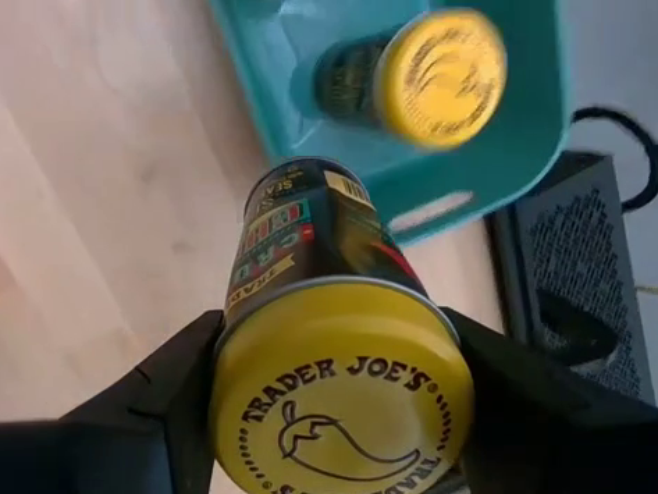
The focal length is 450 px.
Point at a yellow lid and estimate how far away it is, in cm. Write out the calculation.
Pixel: (341, 404)
Edges: (213, 391), (472, 391)
Size in the image = 472 - 213 = 259 px
True size ≈ 4.4 cm
Depth = focal length × true size / size in the image = 450 × 4.4 / 259 = 7.6 cm
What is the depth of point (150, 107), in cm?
25.3
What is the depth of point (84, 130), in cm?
25.0
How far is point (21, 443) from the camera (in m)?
0.036
